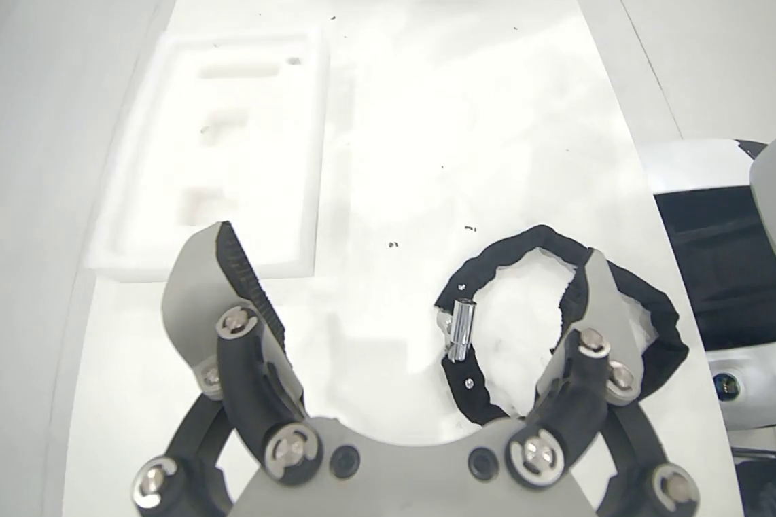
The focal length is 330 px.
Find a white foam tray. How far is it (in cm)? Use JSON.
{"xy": [225, 124], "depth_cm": 34.9}
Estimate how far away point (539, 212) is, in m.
0.344
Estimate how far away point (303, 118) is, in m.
0.349
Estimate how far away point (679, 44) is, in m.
1.270
